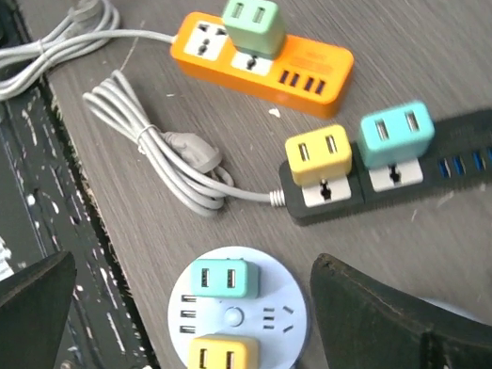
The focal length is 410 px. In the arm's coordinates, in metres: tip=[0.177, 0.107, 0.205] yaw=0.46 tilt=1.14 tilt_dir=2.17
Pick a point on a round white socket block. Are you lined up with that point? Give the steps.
Round white socket block: pixel (267, 318)
Going straight down, the gripper lands at: (246, 285)
Error right in the image ≈ 0.008 m
Error up in the image ≈ -0.021 m
Image right, in the arm's axes = (cos(yaw), sin(yaw)) = (cos(0.46), sin(0.46)) = (0.896, 0.444)
Image up, in the arm's axes = (-sin(yaw), cos(yaw)) = (-0.444, 0.896)
Move = error right × image right + error up × image up = 0.008 × (0.896, 0.444) + (-0.021) × (-0.444, 0.896) = (0.016, -0.015) m
Target = tip + move = (0.177, 0.107) + (0.016, -0.015) = (0.193, 0.092) m
Length of the move = √(0.016² + (-0.015)²) = 0.022 m
Lined up (within 0.02 m)? 0.022 ≥ 0.02, so no
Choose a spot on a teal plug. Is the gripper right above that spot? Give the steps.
Teal plug: pixel (223, 278)
Going straight down, the gripper lands at: (246, 285)
Error right in the image ≈ -0.015 m
Error up in the image ≈ 0.005 m
Image right, in the arm's axes = (cos(yaw), sin(yaw)) = (cos(0.46), sin(0.46)) = (0.896, 0.444)
Image up, in the arm's axes = (-sin(yaw), cos(yaw)) = (-0.444, 0.896)
Move = error right × image right + error up × image up = -0.015 × (0.896, 0.444) + 0.005 × (-0.444, 0.896) = (-0.016, -0.002) m
Target = tip + move = (0.177, 0.107) + (-0.016, -0.002) = (0.161, 0.105) m
Length of the move = √((-0.016)² + (-0.002)²) = 0.016 m
Lined up (within 0.02 m)? 0.016 < 0.02, so yes
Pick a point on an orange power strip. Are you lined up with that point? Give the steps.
Orange power strip: pixel (300, 80)
Going straight down, the gripper lands at: (246, 285)
Error right in the image ≈ 0.043 m
Error up in the image ≈ 0.165 m
Image right, in the arm's axes = (cos(yaw), sin(yaw)) = (cos(0.46), sin(0.46)) = (0.896, 0.444)
Image up, in the arm's axes = (-sin(yaw), cos(yaw)) = (-0.444, 0.896)
Move = error right × image right + error up × image up = 0.043 × (0.896, 0.444) + 0.165 × (-0.444, 0.896) = (-0.035, 0.167) m
Target = tip + move = (0.177, 0.107) + (-0.035, 0.167) = (0.142, 0.274) m
Length of the move = √((-0.035)² + 0.167²) = 0.171 m
Lined up (within 0.02 m)? 0.171 ≥ 0.02, so no
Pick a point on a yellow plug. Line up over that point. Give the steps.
Yellow plug: pixel (317, 149)
Going straight down, the gripper lands at: (246, 285)
Error right in the image ≈ 0.051 m
Error up in the image ≈ 0.086 m
Image right, in the arm's axes = (cos(yaw), sin(yaw)) = (cos(0.46), sin(0.46)) = (0.896, 0.444)
Image up, in the arm's axes = (-sin(yaw), cos(yaw)) = (-0.444, 0.896)
Move = error right × image right + error up × image up = 0.051 × (0.896, 0.444) + 0.086 × (-0.444, 0.896) = (0.008, 0.100) m
Target = tip + move = (0.177, 0.107) + (0.008, 0.100) = (0.185, 0.207) m
Length of the move = √(0.008² + 0.100²) = 0.100 m
Lined up to begin with (within 0.02 m)? 0.100 ≥ 0.02, so no
